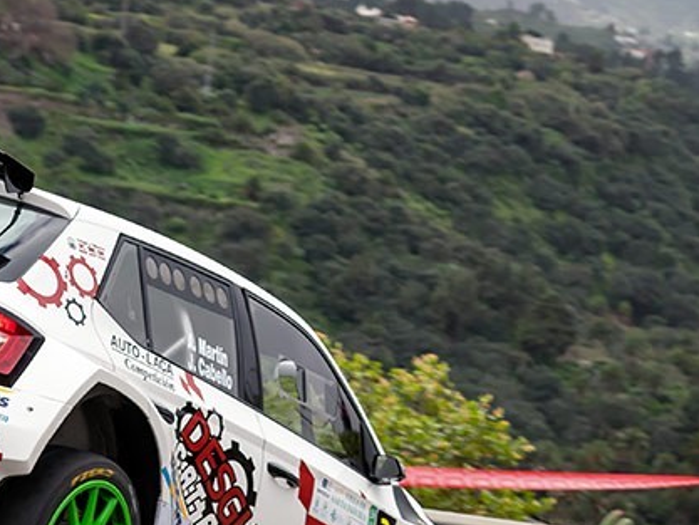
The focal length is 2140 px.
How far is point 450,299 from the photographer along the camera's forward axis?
54.2 metres

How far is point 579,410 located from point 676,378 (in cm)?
810

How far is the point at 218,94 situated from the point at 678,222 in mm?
17354

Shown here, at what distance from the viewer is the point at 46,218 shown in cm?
729

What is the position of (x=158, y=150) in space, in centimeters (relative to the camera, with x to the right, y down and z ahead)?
(-639, -377, 7150)

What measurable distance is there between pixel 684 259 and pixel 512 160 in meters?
8.47

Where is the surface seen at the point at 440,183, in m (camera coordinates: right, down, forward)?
(3.06, -2.69, 73.80)

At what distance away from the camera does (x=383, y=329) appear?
5113cm

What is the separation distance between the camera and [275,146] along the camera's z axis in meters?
74.5

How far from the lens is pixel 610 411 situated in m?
47.1

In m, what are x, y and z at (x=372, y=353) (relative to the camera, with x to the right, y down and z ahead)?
(0.49, 1.94, 46.00)

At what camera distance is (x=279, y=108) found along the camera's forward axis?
262 feet

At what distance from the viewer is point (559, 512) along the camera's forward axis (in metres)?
28.6

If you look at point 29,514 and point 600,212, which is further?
point 600,212

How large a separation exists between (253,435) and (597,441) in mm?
34726

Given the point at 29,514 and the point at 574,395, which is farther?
the point at 574,395

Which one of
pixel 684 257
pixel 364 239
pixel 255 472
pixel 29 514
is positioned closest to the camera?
pixel 29 514

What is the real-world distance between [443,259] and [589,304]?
593 centimetres

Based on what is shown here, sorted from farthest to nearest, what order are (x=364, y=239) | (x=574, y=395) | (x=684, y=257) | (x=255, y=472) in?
1. (x=684, y=257)
2. (x=364, y=239)
3. (x=574, y=395)
4. (x=255, y=472)

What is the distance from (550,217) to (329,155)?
7966mm

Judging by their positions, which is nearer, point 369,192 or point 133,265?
point 133,265

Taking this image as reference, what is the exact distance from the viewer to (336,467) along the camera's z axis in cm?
840

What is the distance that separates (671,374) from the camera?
55.0m
